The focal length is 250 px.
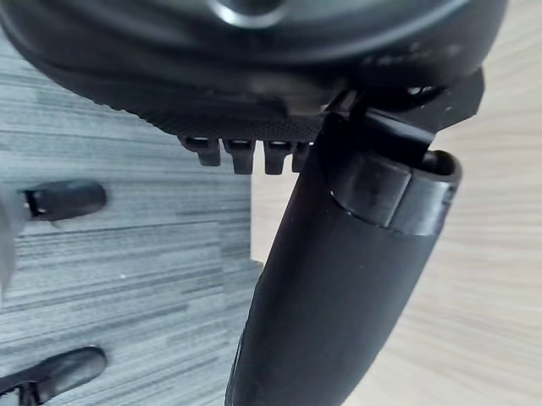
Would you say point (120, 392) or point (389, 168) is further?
point (120, 392)

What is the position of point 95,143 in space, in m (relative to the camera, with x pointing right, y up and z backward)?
(-0.376, 0.148, -0.514)

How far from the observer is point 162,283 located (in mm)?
583

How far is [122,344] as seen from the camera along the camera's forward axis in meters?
0.540

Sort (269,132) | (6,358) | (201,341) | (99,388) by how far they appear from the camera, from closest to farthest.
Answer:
(269,132) → (6,358) → (99,388) → (201,341)

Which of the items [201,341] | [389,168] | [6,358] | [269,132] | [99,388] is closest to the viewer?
[389,168]

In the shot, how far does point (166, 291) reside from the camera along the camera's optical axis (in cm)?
58.8

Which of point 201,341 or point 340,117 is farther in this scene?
point 201,341

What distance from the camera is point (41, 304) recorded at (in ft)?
1.545

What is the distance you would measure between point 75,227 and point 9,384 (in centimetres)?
29.6

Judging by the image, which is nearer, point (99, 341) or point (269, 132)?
point (269, 132)

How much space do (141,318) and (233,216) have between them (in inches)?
12.17

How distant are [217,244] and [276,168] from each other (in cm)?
54.6

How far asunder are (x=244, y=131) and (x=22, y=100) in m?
0.624

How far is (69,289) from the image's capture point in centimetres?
49.5

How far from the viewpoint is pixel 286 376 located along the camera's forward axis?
60 millimetres

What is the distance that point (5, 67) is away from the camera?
43.9cm

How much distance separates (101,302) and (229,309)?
285 millimetres

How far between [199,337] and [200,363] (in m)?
0.063

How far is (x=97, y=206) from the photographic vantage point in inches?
20.05

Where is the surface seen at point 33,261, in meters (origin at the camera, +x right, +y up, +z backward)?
(-0.457, -0.084, -0.466)

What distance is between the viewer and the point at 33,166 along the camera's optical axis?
46.4 centimetres

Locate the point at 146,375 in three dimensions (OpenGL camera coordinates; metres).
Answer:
(-0.299, -0.355, -0.566)
